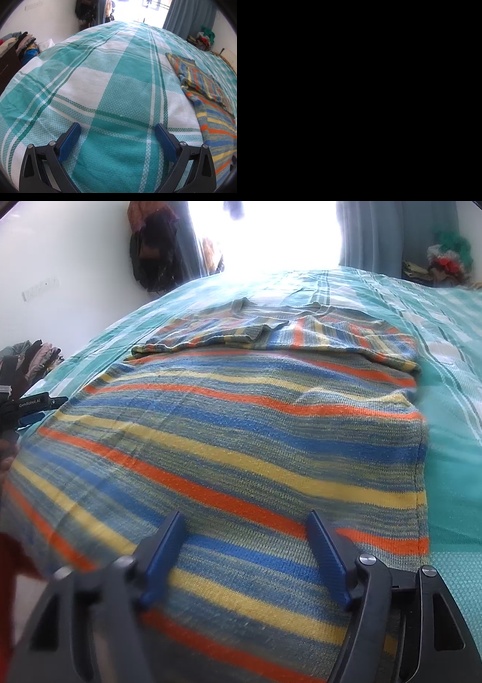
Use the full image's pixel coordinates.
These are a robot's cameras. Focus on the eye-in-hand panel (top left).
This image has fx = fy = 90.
Q: Work out how far the teal plaid bedspread at (103,74) is from the camera's viewpoint.
[A] 0.24 metres
[B] 0.15 metres
A: B
Q: Work out how far the surface at (127,111) is from the camera's viewpoint.
[A] 0.16 metres
[B] 0.24 metres
[C] 0.35 metres
[D] 0.11 metres
A: D
Q: Work out how far the surface at (120,149) is from the camera's viewpoint.
[A] 0.12 metres
[B] 0.08 metres
A: B
Q: Work out how far the surface at (104,122) is from the camera's viewpoint.
[A] 0.19 metres
[B] 0.10 metres
A: B
Q: Work out how far the surface at (170,44) is from the camera's viewpoint.
[A] 0.23 metres
[B] 0.38 metres
A: B
Q: Work out how far the surface at (169,95) is from the camera's viewpoint.
[A] 0.14 metres
[B] 0.24 metres
A: A
